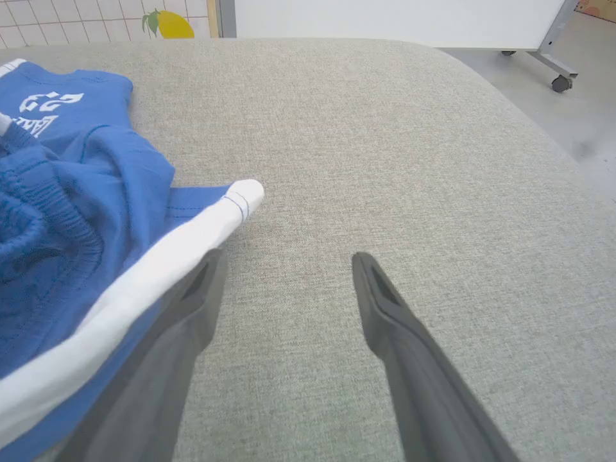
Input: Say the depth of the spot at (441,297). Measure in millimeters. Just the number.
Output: 166
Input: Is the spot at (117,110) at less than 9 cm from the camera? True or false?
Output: False.
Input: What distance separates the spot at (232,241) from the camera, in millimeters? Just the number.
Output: 165
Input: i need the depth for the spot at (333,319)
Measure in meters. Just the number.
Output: 0.148
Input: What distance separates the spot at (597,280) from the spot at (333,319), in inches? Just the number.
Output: 6.2
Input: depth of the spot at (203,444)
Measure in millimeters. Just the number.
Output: 116
